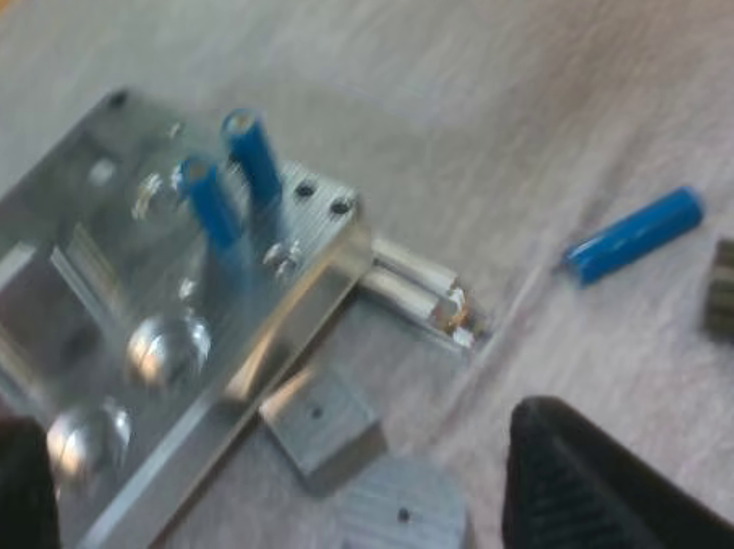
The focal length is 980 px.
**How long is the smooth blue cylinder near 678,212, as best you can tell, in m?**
0.067

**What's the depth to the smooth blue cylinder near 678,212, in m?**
0.456

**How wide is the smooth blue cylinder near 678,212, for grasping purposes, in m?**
0.019

